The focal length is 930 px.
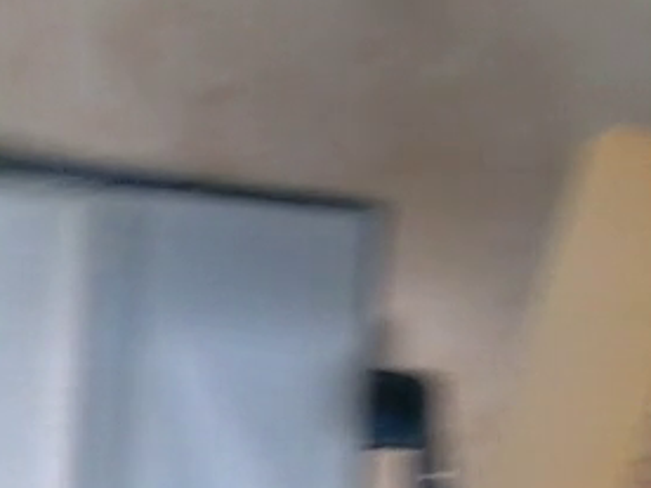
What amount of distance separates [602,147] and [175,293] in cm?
9.0

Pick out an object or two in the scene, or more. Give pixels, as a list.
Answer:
- clear sleeves (20, 425)

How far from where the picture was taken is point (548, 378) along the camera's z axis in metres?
0.136

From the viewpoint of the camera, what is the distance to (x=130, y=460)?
7.17 inches

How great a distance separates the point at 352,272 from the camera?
0.750ft

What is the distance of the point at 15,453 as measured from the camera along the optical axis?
0.164m

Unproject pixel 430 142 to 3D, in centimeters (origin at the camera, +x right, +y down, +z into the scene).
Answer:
(2.6, -2.5, 25.4)

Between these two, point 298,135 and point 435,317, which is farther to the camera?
point 435,317

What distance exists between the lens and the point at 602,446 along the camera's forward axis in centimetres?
13.6

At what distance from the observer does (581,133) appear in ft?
0.981

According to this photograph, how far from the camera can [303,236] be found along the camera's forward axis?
21.7 cm

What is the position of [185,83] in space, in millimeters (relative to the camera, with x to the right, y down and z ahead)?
(-30, -34, 202)

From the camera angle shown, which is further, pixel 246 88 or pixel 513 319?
pixel 513 319

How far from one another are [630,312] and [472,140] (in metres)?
0.135

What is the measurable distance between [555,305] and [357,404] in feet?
0.318

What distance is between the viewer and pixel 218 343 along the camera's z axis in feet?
0.651

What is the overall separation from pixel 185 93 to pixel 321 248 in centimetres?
4.8

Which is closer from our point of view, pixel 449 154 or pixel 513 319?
pixel 449 154
